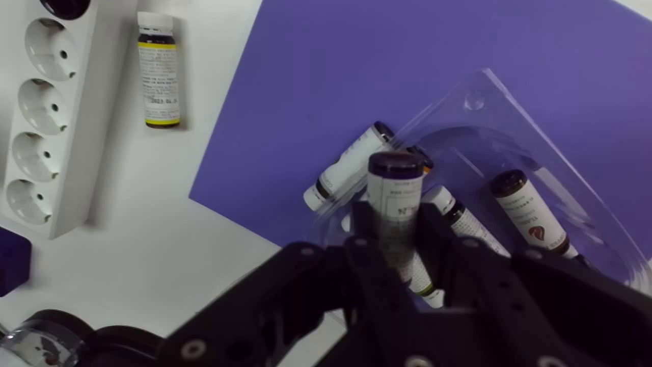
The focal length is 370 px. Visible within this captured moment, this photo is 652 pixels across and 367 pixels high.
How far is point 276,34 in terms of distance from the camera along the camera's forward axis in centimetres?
25.5

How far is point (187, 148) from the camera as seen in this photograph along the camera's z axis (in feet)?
0.979

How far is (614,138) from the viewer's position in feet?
0.799

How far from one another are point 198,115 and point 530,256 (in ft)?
0.810

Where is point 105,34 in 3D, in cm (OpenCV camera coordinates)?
(-15.0, -10.1, 25.1)

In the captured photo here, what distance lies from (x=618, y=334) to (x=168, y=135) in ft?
0.969

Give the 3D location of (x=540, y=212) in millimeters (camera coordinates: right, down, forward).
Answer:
(141, 18, 249)

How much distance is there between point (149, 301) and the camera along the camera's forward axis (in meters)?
0.365

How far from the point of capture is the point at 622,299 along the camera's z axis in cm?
9.9

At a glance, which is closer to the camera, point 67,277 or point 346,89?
point 346,89

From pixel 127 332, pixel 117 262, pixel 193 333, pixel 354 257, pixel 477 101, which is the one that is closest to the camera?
pixel 193 333

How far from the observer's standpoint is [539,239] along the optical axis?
25.5 cm

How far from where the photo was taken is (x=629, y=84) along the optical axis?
0.759 feet

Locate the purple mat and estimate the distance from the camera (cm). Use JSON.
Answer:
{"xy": [316, 66], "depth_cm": 25.8}

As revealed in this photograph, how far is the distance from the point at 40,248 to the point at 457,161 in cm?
39.4

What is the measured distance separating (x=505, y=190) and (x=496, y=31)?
102 millimetres

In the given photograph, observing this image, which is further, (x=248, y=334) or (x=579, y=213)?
(x=579, y=213)

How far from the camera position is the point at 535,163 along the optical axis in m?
0.257

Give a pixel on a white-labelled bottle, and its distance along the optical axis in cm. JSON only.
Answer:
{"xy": [396, 198], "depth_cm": 15.7}

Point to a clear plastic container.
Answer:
[503,126]
